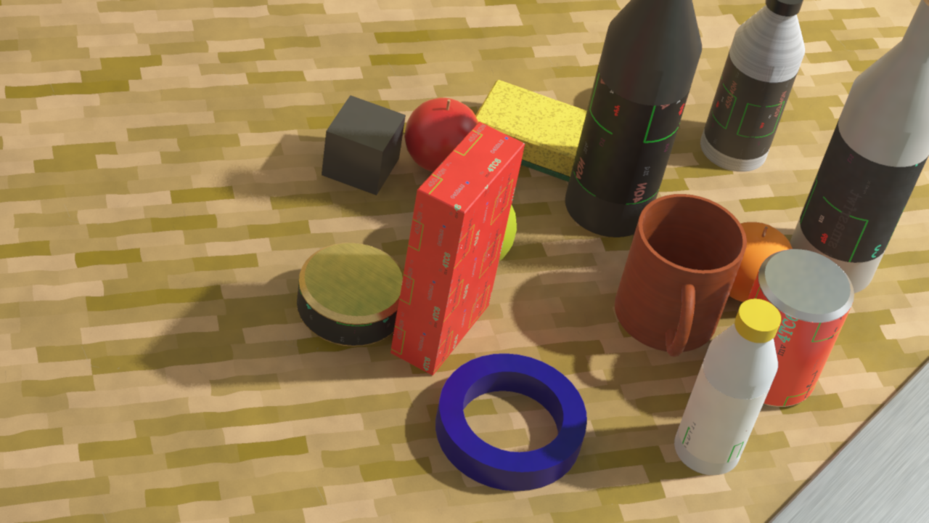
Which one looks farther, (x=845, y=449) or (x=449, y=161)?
(x=845, y=449)

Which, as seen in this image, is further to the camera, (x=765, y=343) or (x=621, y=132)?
(x=621, y=132)

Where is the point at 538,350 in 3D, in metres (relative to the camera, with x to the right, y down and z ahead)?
(0.058, 0.070, 1.348)

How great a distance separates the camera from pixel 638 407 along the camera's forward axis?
1.322 metres

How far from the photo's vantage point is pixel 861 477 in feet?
4.231

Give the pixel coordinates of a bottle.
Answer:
(729, 391)

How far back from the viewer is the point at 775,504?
1276 mm

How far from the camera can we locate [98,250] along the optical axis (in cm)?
135.6

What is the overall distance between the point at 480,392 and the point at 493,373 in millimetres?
22

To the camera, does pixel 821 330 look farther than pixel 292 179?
No

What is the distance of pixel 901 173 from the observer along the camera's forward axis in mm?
1336

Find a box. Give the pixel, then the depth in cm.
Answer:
[455, 246], 121.1 cm

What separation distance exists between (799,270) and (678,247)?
132 millimetres

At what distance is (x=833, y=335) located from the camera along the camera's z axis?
4.228ft

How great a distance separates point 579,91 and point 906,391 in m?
0.418

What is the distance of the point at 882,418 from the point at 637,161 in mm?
281

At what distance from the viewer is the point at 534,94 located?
1.512 metres

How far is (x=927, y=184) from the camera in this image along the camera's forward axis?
5.084 feet

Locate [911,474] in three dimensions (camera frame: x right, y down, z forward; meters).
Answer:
(0.341, 0.162, 1.298)
